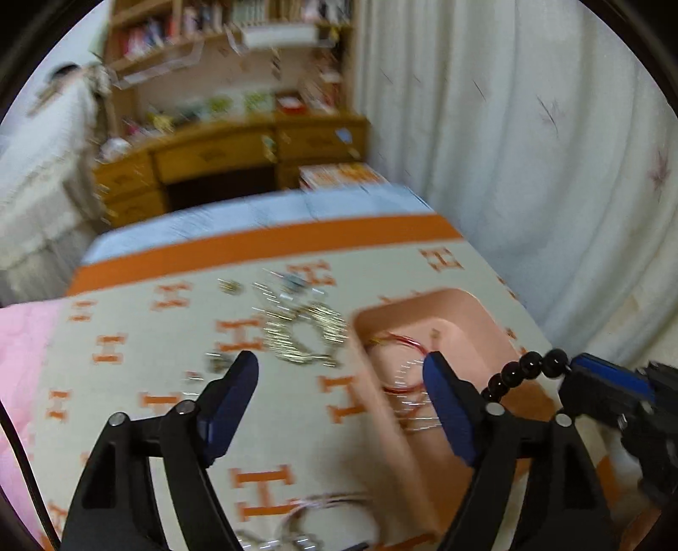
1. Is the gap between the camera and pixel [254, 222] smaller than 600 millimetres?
yep
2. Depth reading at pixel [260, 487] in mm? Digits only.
140
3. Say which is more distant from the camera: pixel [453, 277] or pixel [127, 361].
pixel [453, 277]
